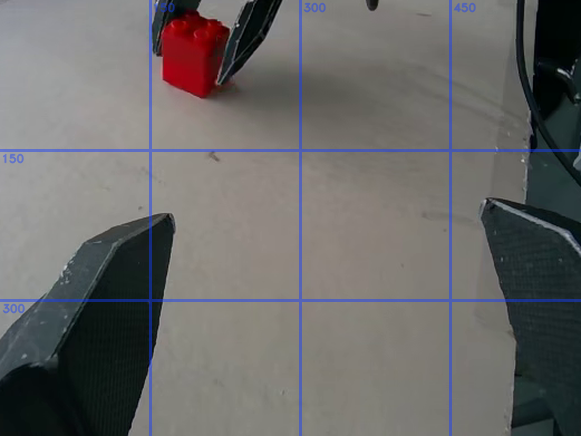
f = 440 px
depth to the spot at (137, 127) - 25.0 cm
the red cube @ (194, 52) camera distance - 25.9 cm
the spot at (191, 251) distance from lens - 20.4 cm
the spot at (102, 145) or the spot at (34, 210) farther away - the spot at (102, 145)
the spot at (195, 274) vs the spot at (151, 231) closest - the spot at (151, 231)
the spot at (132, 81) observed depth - 27.6 cm
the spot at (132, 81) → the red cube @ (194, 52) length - 4.8 cm
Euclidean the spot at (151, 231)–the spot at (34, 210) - 14.9 cm
